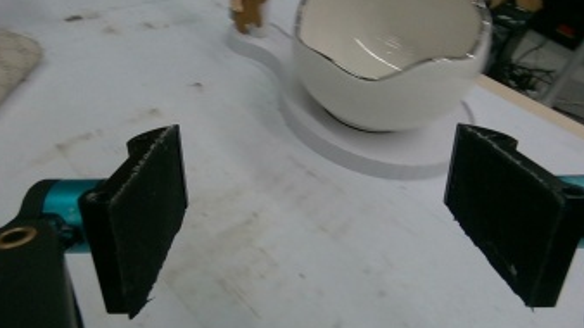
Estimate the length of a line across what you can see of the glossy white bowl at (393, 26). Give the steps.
Actual span ≈ 12.3 cm
Opposite edges: (294, 48), (488, 48)
Span in the image = 488 - 294 = 194 px
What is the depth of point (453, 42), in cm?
27.5
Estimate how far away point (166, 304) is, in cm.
18.2
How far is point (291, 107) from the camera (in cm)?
29.4
